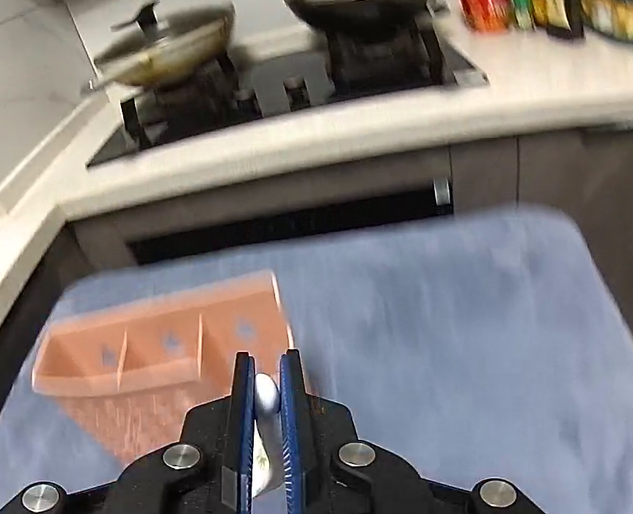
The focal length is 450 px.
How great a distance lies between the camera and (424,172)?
0.70 meters

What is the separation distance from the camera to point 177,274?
56.3cm

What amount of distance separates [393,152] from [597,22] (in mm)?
702

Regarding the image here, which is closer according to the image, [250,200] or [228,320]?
[228,320]

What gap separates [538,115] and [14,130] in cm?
98.5

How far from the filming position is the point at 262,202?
28.88 inches

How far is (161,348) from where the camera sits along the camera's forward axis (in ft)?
1.09

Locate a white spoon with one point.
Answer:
(265, 391)

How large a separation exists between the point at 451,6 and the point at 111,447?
1.20m

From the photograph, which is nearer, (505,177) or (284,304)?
(284,304)

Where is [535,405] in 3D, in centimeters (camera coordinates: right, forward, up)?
(18.5, 33.3, -12.2)

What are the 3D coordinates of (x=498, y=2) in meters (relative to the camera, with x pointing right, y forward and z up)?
(0.427, 0.856, 0.569)

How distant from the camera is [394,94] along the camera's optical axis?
71.8 cm

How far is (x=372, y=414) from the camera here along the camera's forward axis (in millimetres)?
366

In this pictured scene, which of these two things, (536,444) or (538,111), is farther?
(538,111)

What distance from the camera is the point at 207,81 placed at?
2.956 ft

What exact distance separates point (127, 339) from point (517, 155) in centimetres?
63.6

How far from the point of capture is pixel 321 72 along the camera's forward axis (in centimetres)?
86.9
